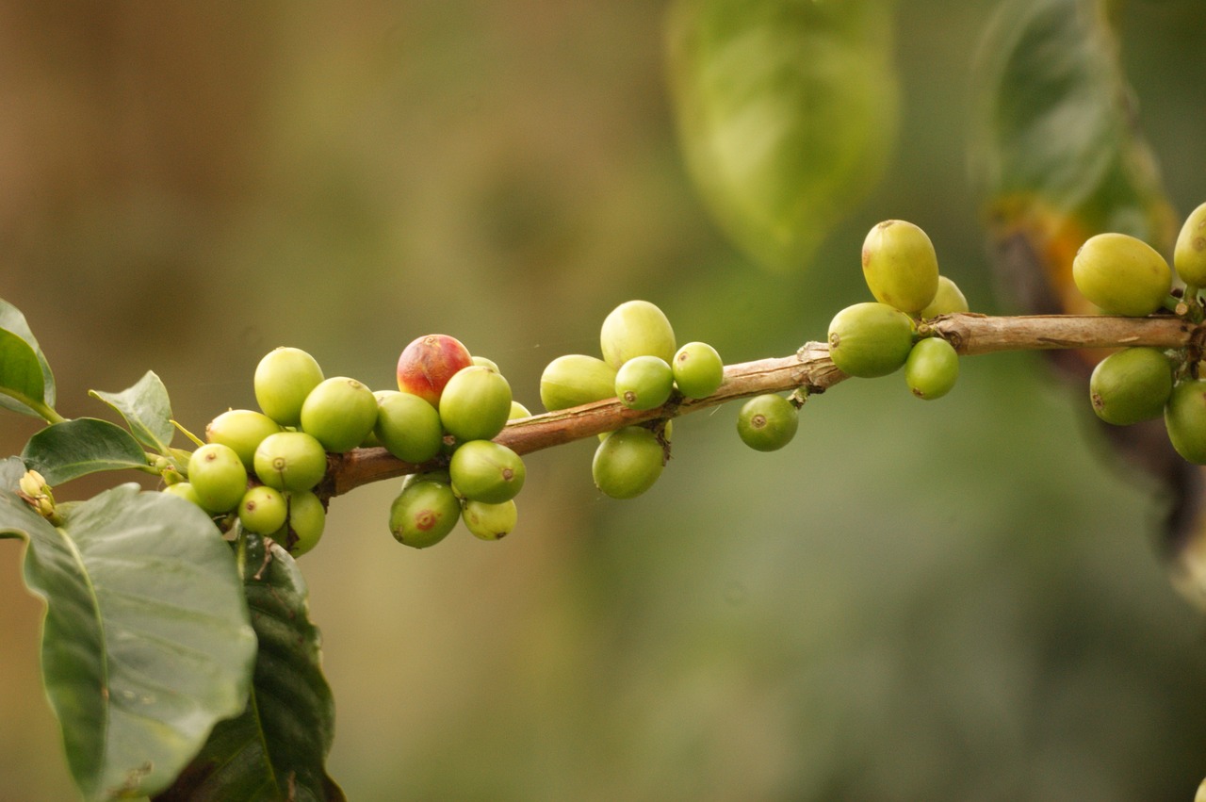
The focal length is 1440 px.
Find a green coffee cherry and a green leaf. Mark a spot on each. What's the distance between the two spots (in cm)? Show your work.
Green coffee cherry: at (900, 266), depth ≈ 23.4 cm
Green leaf: at (81, 450), depth ≈ 22.8 cm
Offset in the image plane ≈ 13.4 cm
Depth offset = 23.4 − 22.8 = 0.6 cm
Straight-line distance = √(offset in the image plane² + depth offset²) = √(13.4² + 0.6²) = 13.4 cm
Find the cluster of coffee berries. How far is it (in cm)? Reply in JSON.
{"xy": [899, 314], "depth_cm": 23.6}
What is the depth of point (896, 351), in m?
0.23
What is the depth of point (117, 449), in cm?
23.0
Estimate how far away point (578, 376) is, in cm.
24.1
